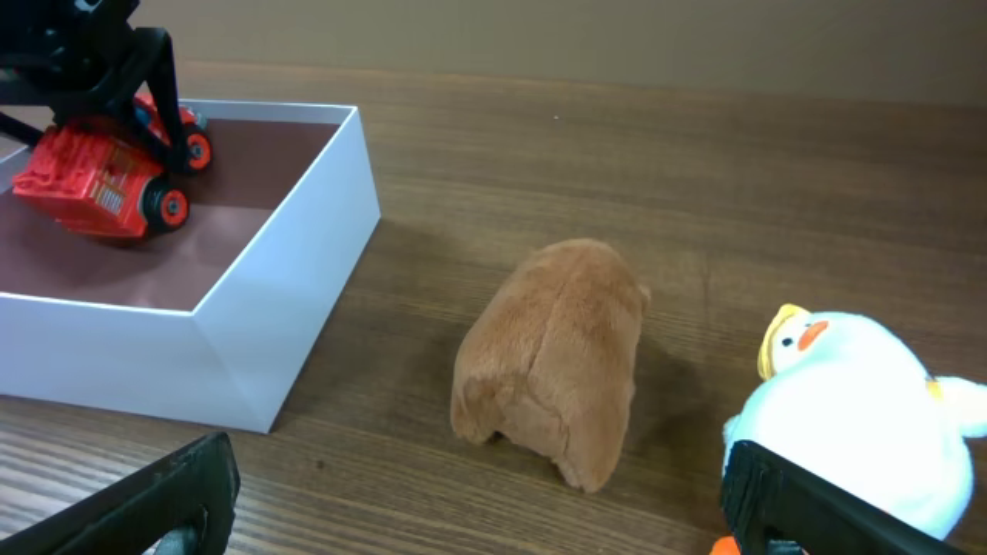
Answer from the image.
Question: Grasp planning: width of the brown plush?
Answer: 2.8 inches

Question: Please compute the straight-line distance between the red toy fire truck located at (94, 182) and the white penguin-like toy located at (869, 421).
Answer: 14.9 inches

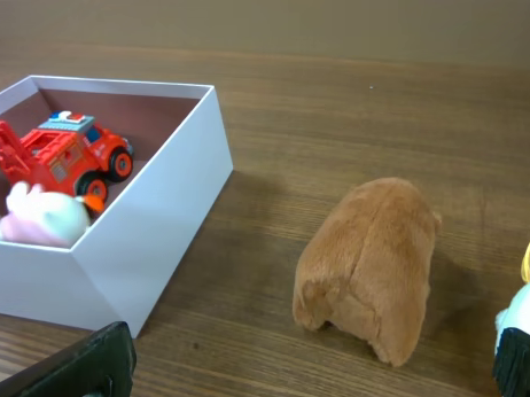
Question: Please compute the straight-line distance between the brown plush located at (361, 285) and the red toy fire truck located at (70, 155).
Answer: 10.7 inches

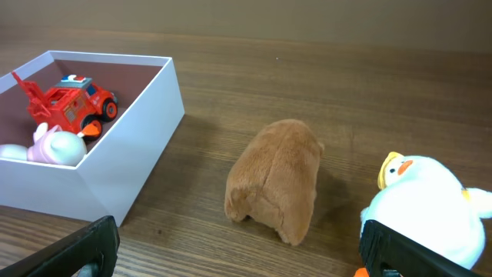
Question: Please compute the straight-line distance between the brown plush located at (270, 191) and the red toy fire truck located at (75, 103).
Answer: 10.7 inches

